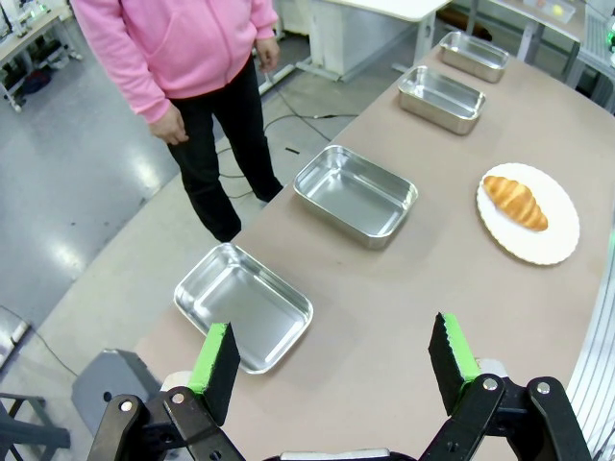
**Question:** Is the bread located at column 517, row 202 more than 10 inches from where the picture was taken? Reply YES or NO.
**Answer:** YES

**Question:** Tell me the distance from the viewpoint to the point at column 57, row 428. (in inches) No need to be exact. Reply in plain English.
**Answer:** From where the picture was taken, the point at column 57, row 428 is about 43 inches away.

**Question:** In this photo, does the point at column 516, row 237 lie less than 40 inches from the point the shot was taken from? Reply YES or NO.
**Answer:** YES

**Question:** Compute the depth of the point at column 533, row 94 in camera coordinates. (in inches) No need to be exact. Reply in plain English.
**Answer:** The distance between the lens and the point at column 533, row 94 is 29 inches.

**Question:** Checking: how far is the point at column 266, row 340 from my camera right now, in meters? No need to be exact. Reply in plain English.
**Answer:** In camera coordinates, the point at column 266, row 340 has a depth of 0.49 meters.

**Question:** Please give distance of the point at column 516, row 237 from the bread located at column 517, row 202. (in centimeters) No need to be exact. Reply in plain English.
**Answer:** Straight-line distance, the point at column 516, row 237 to the bread located at column 517, row 202: 6 centimeters.

